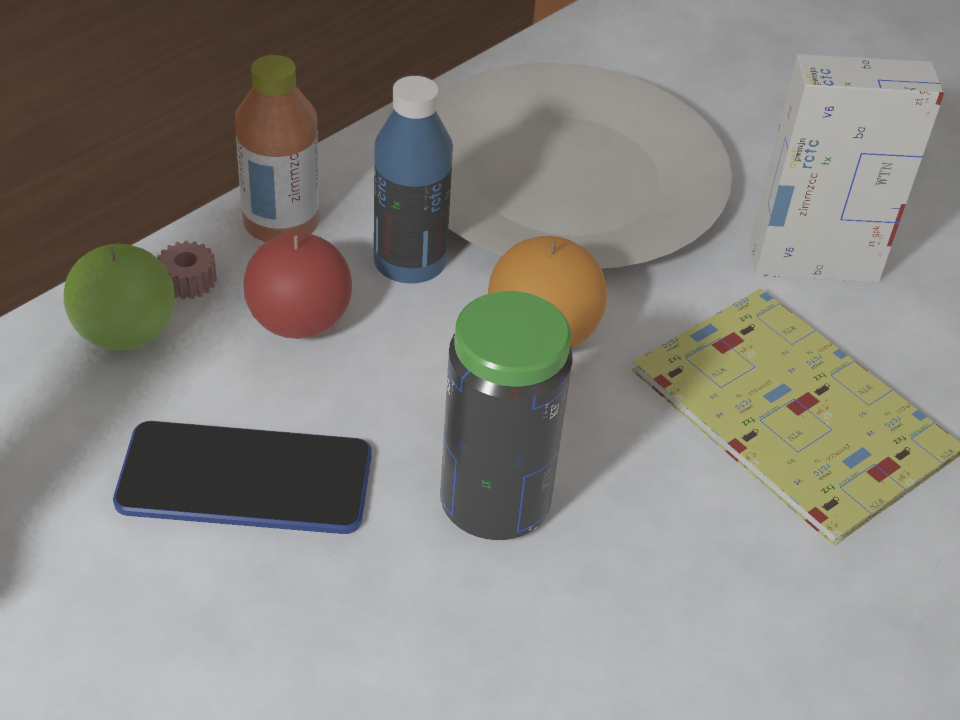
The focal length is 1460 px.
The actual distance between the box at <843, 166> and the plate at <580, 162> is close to 23.0 centimetres.
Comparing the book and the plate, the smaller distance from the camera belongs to the book.
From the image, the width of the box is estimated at 9.9 centimetres.
